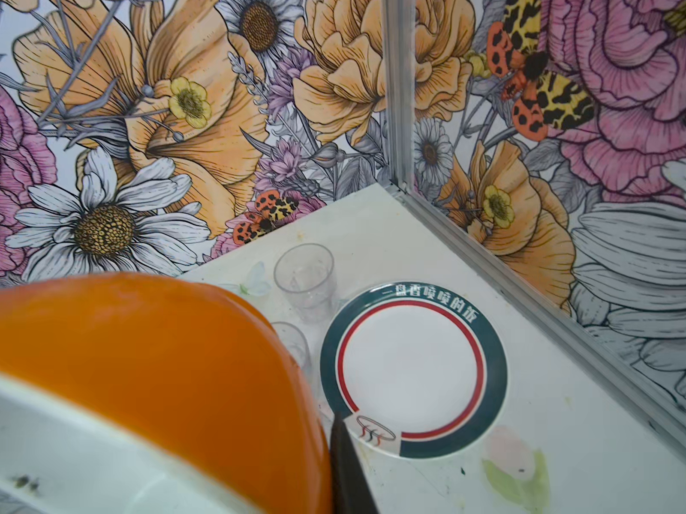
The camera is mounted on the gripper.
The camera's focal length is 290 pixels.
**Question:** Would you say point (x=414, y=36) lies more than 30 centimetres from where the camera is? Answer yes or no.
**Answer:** yes

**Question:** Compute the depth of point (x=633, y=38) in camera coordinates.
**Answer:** 26.7 centimetres

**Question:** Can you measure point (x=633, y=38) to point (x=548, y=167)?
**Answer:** 12.6 centimetres

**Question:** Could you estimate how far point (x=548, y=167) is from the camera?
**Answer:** 37.3 centimetres

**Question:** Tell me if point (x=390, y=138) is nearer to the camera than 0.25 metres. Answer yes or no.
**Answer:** no

